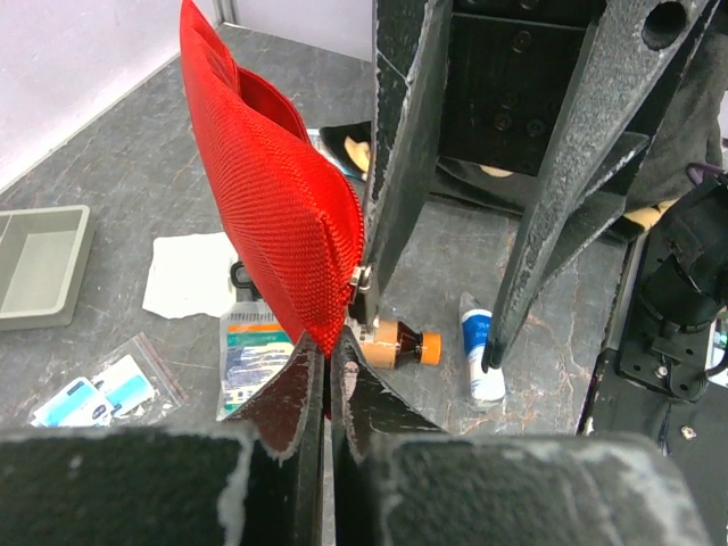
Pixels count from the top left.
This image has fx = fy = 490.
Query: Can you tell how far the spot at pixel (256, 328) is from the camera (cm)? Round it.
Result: The depth is 47cm.
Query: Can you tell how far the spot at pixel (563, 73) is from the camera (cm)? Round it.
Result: The depth is 14cm.
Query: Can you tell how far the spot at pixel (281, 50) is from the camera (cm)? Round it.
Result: The depth is 78cm.
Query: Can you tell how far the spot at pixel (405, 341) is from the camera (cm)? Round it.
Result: The depth is 44cm.
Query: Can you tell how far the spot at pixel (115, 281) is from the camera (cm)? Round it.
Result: The depth is 51cm.
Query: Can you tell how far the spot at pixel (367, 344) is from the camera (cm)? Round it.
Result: The depth is 44cm.
